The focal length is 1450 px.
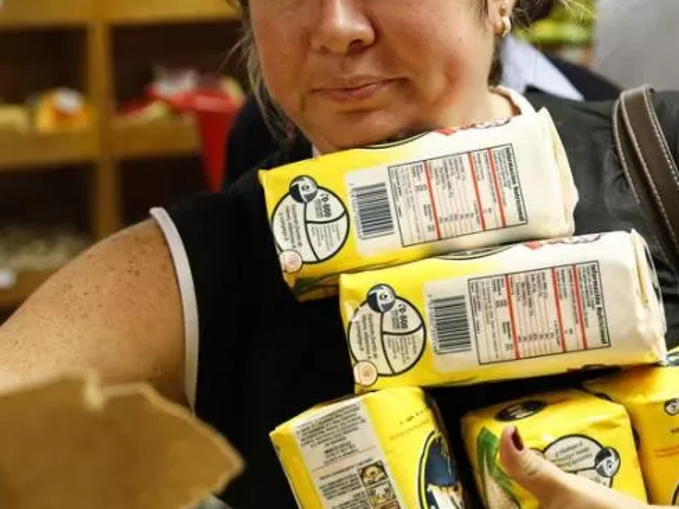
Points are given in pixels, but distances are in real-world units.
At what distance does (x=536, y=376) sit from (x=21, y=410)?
0.59 metres

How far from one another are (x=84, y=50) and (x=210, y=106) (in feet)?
7.93

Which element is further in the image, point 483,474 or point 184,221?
point 184,221

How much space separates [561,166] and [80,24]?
4.52 metres

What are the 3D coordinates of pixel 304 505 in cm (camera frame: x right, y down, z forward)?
(-2, 18, 104)

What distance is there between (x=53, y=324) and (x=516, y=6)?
0.61m

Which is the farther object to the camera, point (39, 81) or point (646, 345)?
point (39, 81)

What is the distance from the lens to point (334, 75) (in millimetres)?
1178

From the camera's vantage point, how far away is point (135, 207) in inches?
237

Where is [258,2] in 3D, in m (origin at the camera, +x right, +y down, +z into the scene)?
(-0.07, -0.21, 1.21)

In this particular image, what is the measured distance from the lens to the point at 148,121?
218 inches

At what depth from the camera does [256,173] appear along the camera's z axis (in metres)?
1.24

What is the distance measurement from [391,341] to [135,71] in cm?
503

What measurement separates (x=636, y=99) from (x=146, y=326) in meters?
0.47

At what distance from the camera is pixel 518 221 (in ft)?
3.59

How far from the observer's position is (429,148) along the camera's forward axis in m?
1.10

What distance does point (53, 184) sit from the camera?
5.91 metres

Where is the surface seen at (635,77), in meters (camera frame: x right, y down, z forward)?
(0.77, -0.46, 3.72)

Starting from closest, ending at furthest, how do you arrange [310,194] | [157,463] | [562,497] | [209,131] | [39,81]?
[157,463]
[562,497]
[310,194]
[209,131]
[39,81]

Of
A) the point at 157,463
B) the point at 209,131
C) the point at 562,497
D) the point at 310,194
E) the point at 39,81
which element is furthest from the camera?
the point at 39,81

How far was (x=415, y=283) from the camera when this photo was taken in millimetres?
1040

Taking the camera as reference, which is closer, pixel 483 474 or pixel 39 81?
pixel 483 474

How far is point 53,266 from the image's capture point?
531 centimetres
